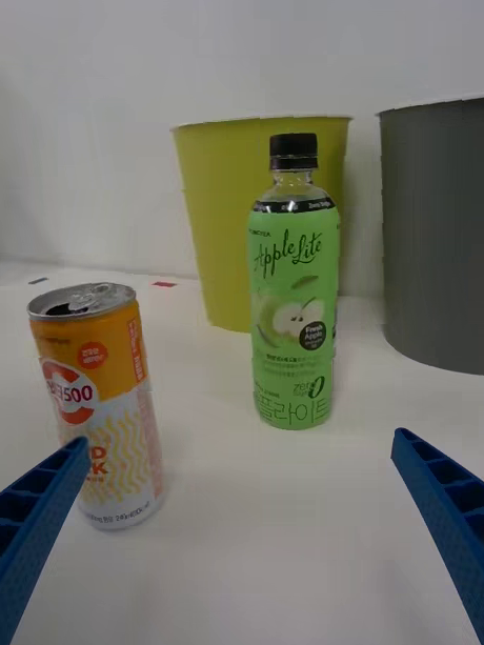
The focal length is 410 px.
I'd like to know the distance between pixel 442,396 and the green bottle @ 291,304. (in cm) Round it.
17 cm
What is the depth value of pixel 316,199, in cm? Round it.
26 cm
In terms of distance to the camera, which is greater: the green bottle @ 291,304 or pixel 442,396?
pixel 442,396
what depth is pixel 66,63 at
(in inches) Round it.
26 in
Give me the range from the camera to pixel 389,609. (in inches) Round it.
7 in
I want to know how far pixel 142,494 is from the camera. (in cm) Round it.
23 cm
